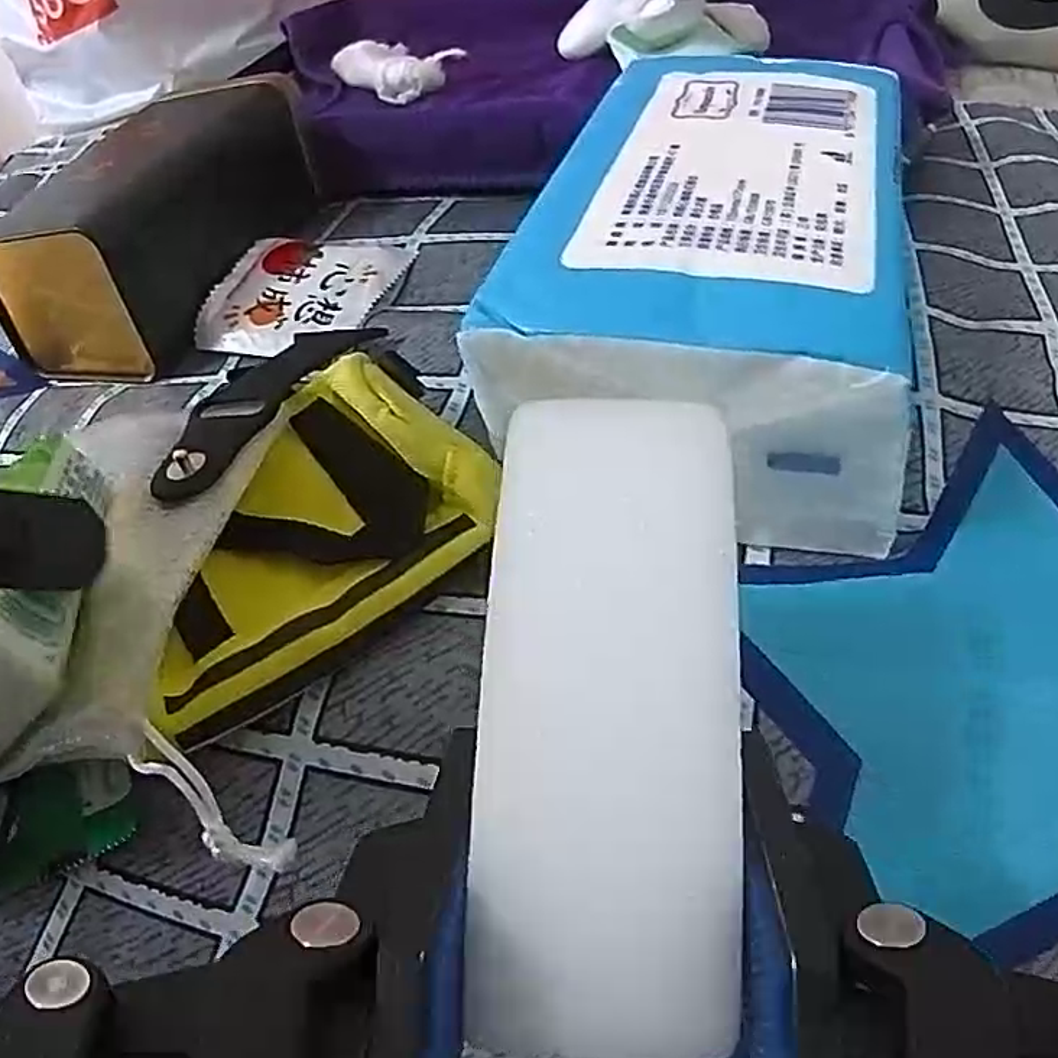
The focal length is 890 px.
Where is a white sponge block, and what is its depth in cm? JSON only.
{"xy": [601, 945], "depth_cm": 9.0}
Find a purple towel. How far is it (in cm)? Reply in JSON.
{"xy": [505, 116], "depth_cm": 29.4}
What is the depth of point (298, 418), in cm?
21.3
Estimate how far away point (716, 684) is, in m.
0.103
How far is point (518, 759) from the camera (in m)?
0.099
